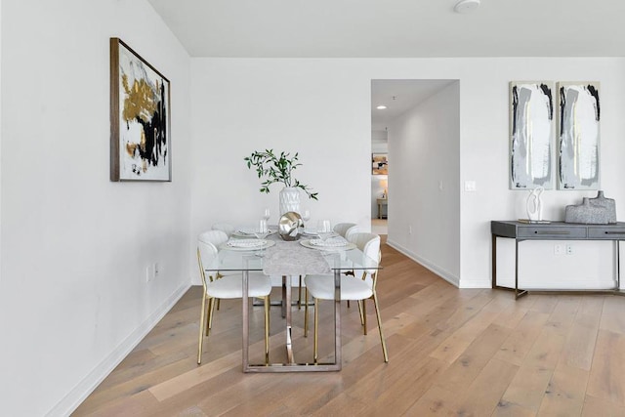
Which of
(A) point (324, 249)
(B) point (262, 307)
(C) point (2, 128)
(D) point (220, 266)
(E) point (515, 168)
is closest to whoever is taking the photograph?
(C) point (2, 128)

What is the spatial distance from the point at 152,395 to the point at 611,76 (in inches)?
204

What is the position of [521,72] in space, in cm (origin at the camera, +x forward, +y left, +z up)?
(354, -232, 150)

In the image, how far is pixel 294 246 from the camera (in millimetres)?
2109

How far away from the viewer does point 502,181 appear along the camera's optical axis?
3.57 m

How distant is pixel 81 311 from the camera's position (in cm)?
168

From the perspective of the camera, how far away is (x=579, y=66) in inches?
140

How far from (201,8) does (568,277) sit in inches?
179

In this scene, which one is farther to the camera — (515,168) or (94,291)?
(515,168)

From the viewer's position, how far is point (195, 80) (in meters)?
3.56

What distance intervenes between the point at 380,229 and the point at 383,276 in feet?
15.0

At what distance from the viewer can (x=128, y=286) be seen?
2189mm

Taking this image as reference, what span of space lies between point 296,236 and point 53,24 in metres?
1.77

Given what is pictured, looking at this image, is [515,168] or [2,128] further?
[515,168]

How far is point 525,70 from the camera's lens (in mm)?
3545

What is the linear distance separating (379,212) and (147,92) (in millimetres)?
9283

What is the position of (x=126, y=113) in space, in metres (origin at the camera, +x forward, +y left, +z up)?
(2.12, 1.23, 0.63)

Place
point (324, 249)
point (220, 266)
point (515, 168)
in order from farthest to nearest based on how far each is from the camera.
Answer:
point (515, 168) → point (324, 249) → point (220, 266)

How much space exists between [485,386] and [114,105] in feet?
8.97

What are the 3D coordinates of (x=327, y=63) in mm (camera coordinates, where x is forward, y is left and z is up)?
(3574, -169, 1615)

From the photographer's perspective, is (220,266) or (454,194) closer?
(220,266)

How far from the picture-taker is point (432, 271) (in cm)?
422

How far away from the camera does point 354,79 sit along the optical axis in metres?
3.59
